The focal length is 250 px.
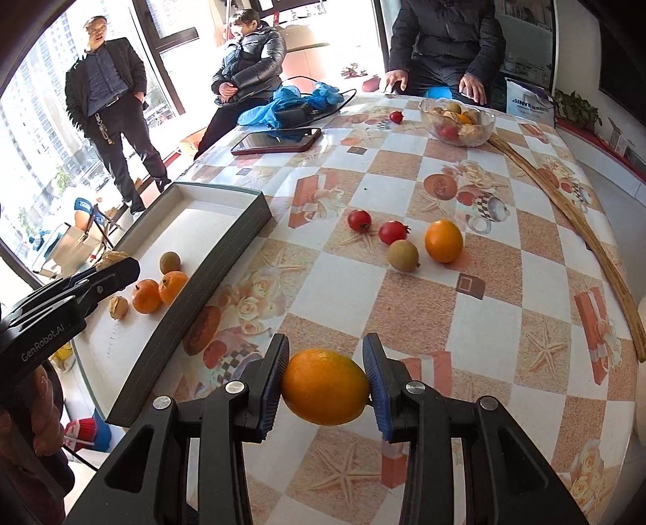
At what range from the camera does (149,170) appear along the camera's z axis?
1244mm

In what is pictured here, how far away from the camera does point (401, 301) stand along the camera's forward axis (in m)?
0.189

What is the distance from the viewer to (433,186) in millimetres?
255

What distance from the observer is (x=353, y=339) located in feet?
0.592

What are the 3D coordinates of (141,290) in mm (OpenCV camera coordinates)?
(-189, 15, 205)

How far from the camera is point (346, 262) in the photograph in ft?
0.718

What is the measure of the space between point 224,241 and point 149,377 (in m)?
0.149

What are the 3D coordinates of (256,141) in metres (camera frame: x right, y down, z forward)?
(-0.125, -0.246, 0.395)

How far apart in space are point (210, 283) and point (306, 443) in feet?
0.540

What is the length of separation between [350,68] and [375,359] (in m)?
1.362

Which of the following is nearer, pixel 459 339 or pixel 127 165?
pixel 459 339

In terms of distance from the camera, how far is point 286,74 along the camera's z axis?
4.466 feet

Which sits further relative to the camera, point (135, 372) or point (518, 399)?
point (135, 372)

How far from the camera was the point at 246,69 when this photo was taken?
0.992 meters

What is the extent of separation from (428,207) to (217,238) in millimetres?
237

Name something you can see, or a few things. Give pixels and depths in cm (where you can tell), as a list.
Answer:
- dark phone (277, 141): 37.5 cm
- cable (300, 76)
- tray (226, 250): 22.7 cm
- brown fruit (403, 255): 18.9 cm
- lone red fruit (397, 117): 35.1 cm
- long wooden stick (586, 230)

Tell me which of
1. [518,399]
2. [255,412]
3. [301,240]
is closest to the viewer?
[255,412]

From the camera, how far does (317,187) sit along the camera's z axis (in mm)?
286
